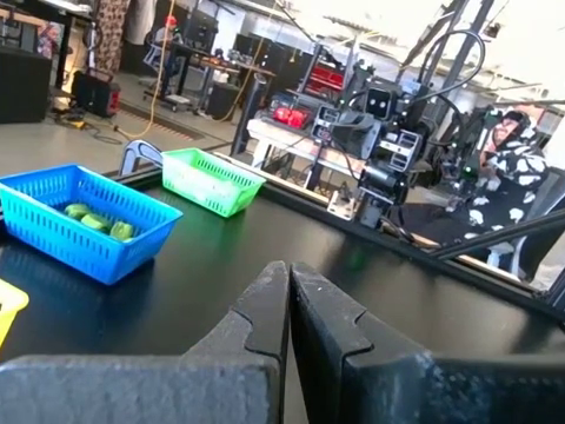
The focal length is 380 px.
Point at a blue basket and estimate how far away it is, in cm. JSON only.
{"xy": [108, 260], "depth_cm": 34.3}
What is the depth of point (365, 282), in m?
0.560
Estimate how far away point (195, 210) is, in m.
0.592
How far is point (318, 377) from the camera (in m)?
0.075
